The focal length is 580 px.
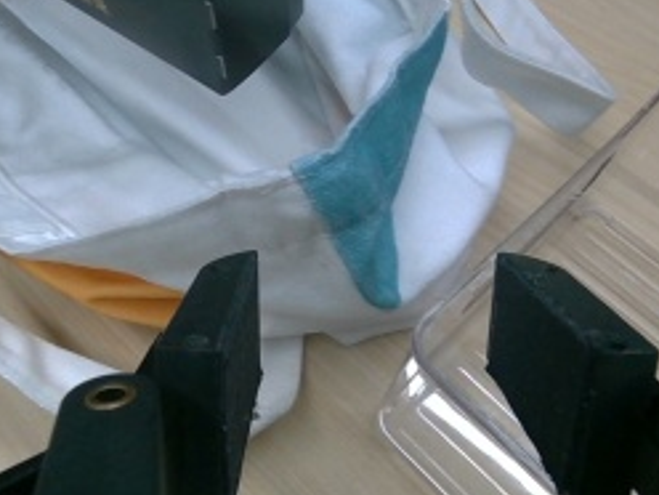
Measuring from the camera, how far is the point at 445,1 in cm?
19.1

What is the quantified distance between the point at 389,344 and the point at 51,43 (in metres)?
0.218

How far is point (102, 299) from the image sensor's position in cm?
19.1

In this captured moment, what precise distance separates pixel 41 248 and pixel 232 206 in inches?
2.60

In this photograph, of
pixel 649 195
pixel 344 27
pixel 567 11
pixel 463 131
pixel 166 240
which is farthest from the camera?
pixel 567 11

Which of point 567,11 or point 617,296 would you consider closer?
point 617,296

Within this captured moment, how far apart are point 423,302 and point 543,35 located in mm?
201

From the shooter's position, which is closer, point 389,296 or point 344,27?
point 389,296

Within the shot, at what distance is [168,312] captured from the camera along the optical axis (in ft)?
0.636

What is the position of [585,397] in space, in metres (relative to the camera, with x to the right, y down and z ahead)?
(0.032, 0.019, 0.073)

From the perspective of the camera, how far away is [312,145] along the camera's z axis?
0.272 m

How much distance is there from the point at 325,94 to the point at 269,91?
1.10 inches

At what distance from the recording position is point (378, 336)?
0.227m

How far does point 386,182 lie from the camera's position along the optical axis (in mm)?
158

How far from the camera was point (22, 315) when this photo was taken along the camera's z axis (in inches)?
8.61

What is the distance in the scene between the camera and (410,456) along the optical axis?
204 mm

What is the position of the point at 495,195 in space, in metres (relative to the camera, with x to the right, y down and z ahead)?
(0.057, -0.018, 0.200)

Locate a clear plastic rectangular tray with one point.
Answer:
(508, 421)
